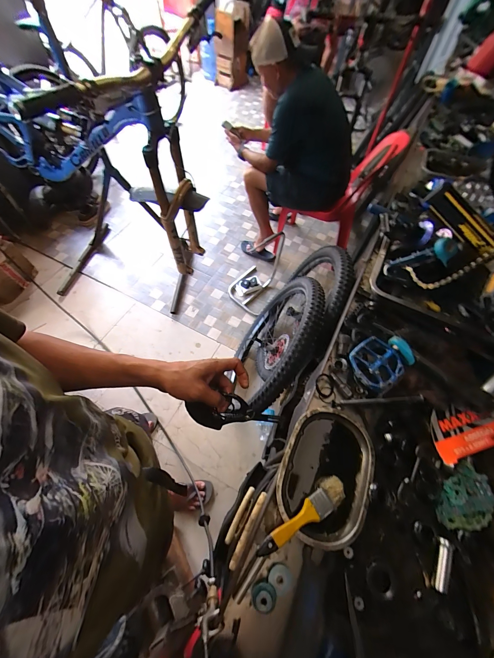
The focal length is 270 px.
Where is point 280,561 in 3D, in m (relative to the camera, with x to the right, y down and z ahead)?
(0.054, 0.375, 0.439)

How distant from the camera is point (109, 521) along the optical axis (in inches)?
11.56

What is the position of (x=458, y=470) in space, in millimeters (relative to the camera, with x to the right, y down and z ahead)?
(386, 259, 497)

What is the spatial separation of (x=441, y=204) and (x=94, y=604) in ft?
2.799

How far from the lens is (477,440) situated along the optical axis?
1.690ft

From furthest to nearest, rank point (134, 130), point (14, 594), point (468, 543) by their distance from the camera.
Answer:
1. point (134, 130)
2. point (468, 543)
3. point (14, 594)

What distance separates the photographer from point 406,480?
1.594 feet

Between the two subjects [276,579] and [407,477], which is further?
[407,477]

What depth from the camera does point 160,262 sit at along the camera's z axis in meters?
1.861

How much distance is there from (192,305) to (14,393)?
1459 mm

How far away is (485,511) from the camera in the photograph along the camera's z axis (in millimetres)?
449

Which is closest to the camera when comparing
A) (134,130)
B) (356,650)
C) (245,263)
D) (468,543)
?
(356,650)

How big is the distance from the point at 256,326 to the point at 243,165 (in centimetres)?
160.0

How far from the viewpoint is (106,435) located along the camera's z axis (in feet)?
1.258

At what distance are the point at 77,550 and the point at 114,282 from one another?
5.710 ft

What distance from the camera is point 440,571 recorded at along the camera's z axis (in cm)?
42.2

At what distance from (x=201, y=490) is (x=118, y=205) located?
75.60 inches

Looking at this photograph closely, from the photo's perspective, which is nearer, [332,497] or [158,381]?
[158,381]

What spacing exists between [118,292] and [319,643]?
1.728 metres

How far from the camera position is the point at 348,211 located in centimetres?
144.9

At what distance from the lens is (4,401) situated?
0.206 m

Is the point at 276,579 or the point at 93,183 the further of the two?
the point at 93,183

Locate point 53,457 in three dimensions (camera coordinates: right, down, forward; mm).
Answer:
(-182, 120, 255)
